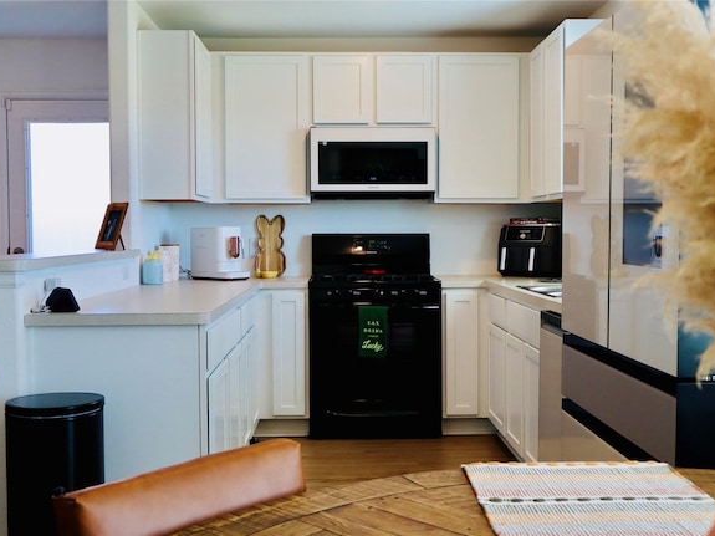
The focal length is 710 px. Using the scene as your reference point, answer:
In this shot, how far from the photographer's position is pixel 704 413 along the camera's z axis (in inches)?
65.0

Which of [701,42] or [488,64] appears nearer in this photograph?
[701,42]

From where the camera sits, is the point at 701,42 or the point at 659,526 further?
the point at 659,526

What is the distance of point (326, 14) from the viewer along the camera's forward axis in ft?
13.1

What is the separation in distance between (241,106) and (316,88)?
45cm

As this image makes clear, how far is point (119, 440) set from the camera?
2439mm

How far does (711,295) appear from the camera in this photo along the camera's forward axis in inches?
19.3

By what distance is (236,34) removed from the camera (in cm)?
439

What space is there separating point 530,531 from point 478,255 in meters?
3.81

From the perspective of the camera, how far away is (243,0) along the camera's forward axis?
3.79 metres

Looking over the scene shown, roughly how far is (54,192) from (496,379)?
10.3ft

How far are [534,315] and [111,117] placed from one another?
7.69 ft

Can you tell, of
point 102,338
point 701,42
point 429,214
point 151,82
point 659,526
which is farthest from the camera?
point 429,214

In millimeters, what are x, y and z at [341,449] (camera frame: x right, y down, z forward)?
(-89, 996, 3903)

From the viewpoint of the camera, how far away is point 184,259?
14.9 feet

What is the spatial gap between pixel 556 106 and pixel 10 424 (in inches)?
113

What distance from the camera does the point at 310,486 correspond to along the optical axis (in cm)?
330

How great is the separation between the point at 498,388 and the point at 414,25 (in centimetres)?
217

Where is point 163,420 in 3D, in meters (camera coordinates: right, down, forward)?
(-0.67, 0.52, 2.44)

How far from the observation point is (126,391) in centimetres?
243

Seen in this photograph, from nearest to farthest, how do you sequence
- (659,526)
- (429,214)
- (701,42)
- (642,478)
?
(701,42), (659,526), (642,478), (429,214)

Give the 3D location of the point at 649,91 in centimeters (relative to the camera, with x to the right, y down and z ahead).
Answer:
(22, -13, 53)

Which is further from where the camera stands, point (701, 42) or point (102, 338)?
point (102, 338)
